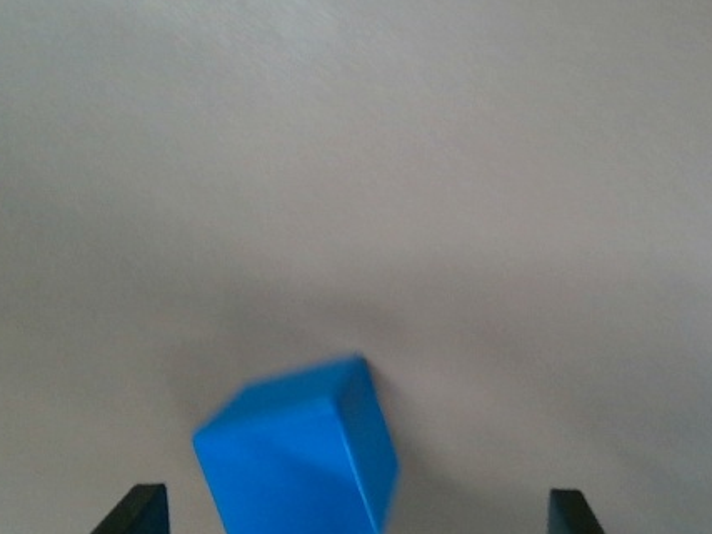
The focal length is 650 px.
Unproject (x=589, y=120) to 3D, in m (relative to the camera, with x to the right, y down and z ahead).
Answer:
(0.078, -0.049, 0.209)

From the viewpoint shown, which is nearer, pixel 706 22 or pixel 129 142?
pixel 706 22

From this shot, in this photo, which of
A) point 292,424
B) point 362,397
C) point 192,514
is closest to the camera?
point 292,424

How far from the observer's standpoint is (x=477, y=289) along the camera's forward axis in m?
0.226

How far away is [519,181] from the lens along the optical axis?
217mm

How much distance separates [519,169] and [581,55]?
0.137 feet

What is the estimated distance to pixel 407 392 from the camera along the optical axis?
0.779 feet

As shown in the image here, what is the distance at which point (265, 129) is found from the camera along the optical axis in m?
0.229

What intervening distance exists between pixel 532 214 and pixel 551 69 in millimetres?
48

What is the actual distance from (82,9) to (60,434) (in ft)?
0.534

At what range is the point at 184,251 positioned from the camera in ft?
0.797

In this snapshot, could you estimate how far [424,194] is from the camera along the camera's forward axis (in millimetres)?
224

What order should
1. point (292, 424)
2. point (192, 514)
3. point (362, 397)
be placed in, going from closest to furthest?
1. point (292, 424)
2. point (362, 397)
3. point (192, 514)

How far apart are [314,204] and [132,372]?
0.323ft

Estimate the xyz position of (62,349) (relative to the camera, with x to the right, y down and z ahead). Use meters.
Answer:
(-0.114, 0.032, 0.260)

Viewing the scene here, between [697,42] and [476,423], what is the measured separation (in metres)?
0.150

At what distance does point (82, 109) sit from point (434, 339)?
15.2 cm

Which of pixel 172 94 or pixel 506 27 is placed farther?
pixel 172 94

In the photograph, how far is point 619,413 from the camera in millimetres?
225

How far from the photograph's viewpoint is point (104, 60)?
0.773 feet

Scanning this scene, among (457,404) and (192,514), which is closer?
(457,404)

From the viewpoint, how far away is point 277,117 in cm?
22.8

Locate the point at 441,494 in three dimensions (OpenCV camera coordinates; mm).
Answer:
(32, 86, 243)
